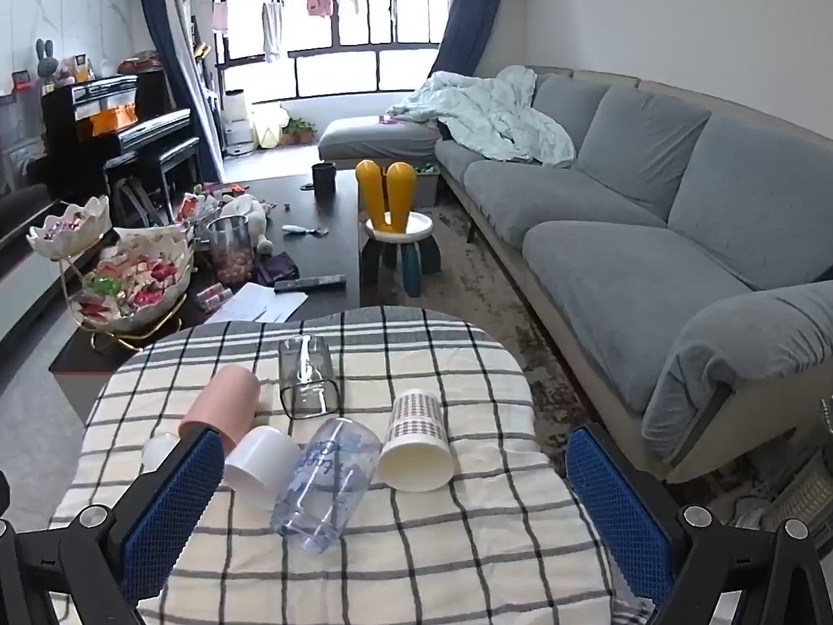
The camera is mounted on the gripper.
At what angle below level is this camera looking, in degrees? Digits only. 35
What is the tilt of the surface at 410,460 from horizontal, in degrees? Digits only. 81
